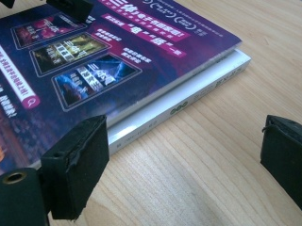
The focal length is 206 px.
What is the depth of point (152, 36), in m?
0.218
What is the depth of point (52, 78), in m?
0.173
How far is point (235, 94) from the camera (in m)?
0.215
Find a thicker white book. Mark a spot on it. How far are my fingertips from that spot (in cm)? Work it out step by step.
Where the fingertips would meet: pixel (183, 124), depth ≈ 11.2 cm
Thicker white book: pixel (190, 99), depth ≈ 19.3 cm
Ahead = object depth - fingertip depth = 19.3 - 11.2 = 8.1 cm
Right of the fingertips ≈ 1.3 cm
Down from the fingertips ≈ -1.9 cm
Total distance = sqrt(ahead^2 + right^2 + down^2) = sqrt(8.1^2 + 1.3^2 + (-1.9)^2) = 8.4 cm
